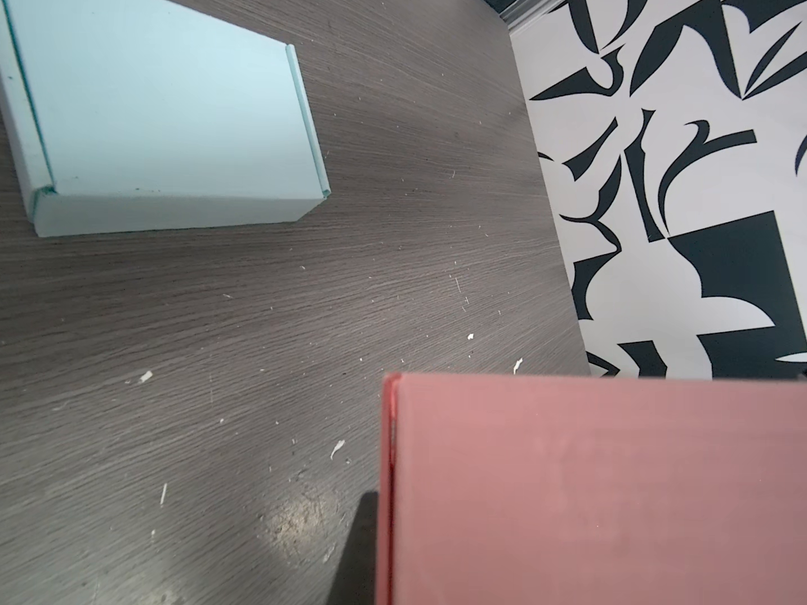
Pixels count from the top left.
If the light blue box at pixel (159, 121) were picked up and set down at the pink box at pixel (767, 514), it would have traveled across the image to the right.
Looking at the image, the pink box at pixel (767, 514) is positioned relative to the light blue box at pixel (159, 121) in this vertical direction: down.
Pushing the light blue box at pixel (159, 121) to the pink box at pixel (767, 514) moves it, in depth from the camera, closer
